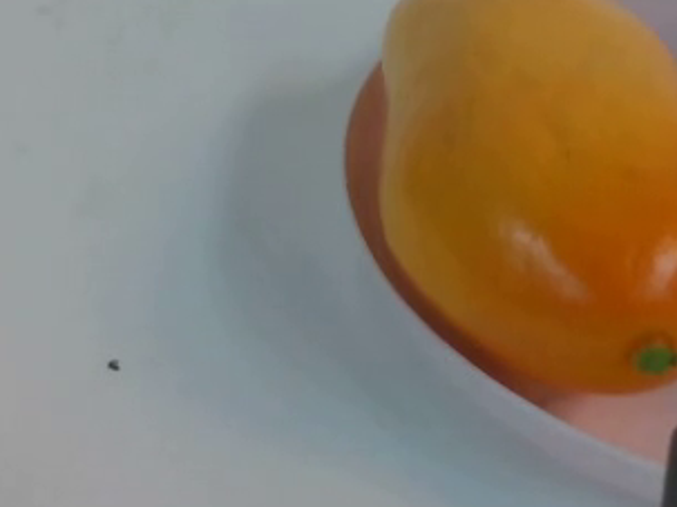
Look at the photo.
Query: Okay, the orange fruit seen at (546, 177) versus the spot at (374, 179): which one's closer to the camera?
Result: orange fruit seen at (546, 177)
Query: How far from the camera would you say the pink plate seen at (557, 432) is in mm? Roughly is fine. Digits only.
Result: 258
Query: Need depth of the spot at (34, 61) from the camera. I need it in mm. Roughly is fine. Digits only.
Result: 367
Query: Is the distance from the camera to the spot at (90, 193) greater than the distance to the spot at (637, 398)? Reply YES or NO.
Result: YES
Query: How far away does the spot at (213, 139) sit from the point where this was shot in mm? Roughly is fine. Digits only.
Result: 342
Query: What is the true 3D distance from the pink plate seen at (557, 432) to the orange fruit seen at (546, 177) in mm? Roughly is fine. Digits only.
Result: 49
